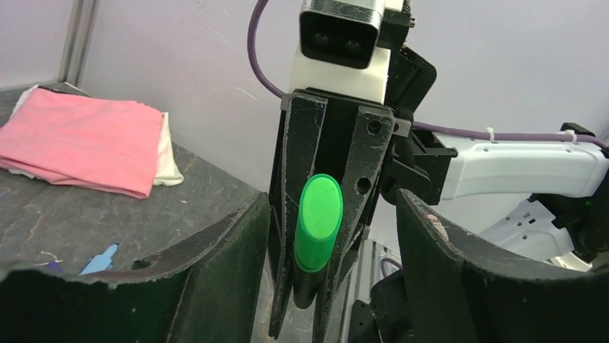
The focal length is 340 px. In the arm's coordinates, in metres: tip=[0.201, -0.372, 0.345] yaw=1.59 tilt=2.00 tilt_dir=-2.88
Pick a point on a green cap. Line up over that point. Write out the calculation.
Green cap: at (320, 202)
Where the gripper would land: (290, 271)
Gap right in the image ≈ -0.008 m, after correcting for the viewing angle (in raw pixels, the point is right of the landing spot)
Gap up in the image ≈ -0.019 m, after correcting for the viewing angle (in raw pixels, the point is above the landing spot)
Image right, in the arm's axes = (cos(yaw), sin(yaw)) = (cos(1.59), sin(1.59)) = (-0.019, 1.000)
Image up, in the arm's axes = (-sin(yaw), cos(yaw)) = (-1.000, -0.019)
Move = gap right · image right + gap up · image up = -0.008 · (-0.019, 1.000) + (-0.019) · (-1.000, -0.019) = (0.019, -0.008) m
New position = tip + move = (0.201, -0.372) + (0.019, -0.008) = (0.220, -0.380) m
Distance to move = √(0.019² + (-0.008)²) = 0.021 m
Lined up before the move (within 0.02 m)? 0.021 ≥ 0.02, so no
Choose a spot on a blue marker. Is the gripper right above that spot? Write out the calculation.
Blue marker: at (102, 260)
Where the gripper would land: (290, 271)
Gap right in the image ≈ -0.163 m
Gap up in the image ≈ 0.204 m
Image right, in the arm's axes = (cos(yaw), sin(yaw)) = (cos(1.59), sin(1.59)) = (-0.019, 1.000)
Image up, in the arm's axes = (-sin(yaw), cos(yaw)) = (-1.000, -0.019)
Move = gap right · image right + gap up · image up = -0.163 · (-0.019, 1.000) + 0.204 · (-1.000, -0.019) = (-0.201, -0.167) m
New position = tip + move = (0.201, -0.372) + (-0.201, -0.167) = (0.000, -0.539) m
Distance to move = √((-0.201)² + (-0.167)²) = 0.261 m
Lined up (within 0.02 m)? 0.261 ≥ 0.02, so no
